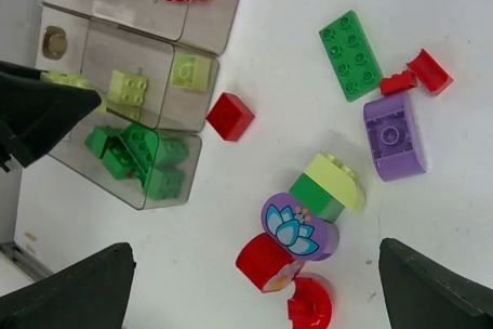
Input: Does moving the gripper forward 22 cm result in the fingertips stopping short of the purple arch brick at (307,237)?
Output: Nope.
Input: If you start at the red square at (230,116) and move toward the purple arch brick at (307,237) in the picture, do you go down or up?
Output: Down.
Input: which way from the purple arch brick at (307,237) is the gripper in the image, left or right?
Output: Left.
Input: Right or left — which way should the gripper go to back away from the red square?
Output: Right.
